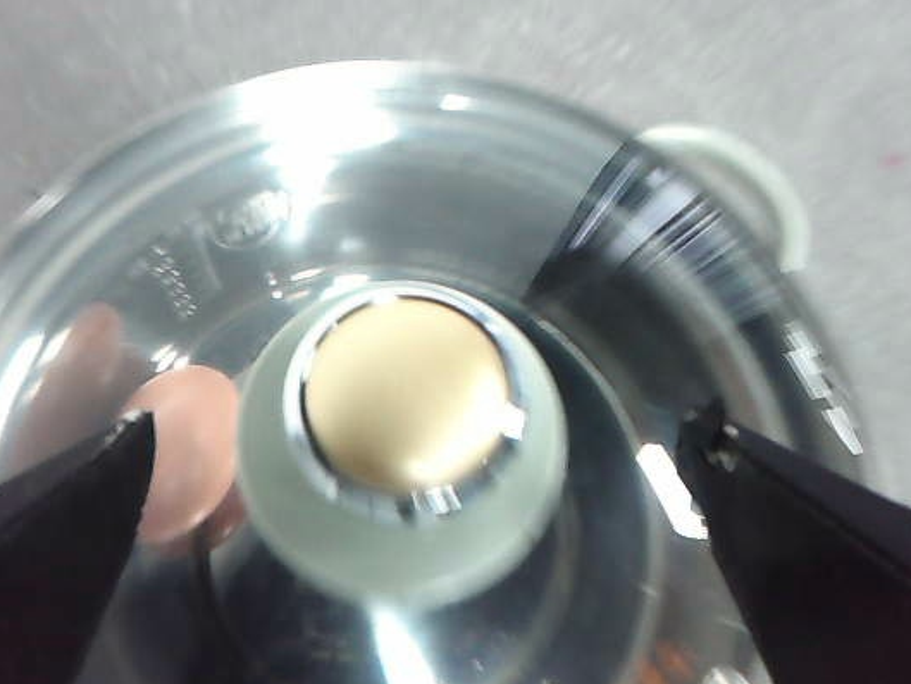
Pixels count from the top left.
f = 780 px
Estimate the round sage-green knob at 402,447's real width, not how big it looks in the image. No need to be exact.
~4 cm

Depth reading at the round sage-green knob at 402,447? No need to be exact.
~15 cm

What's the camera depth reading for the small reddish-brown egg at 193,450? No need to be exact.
~26 cm

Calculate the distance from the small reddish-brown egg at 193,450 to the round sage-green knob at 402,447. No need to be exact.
~13 cm

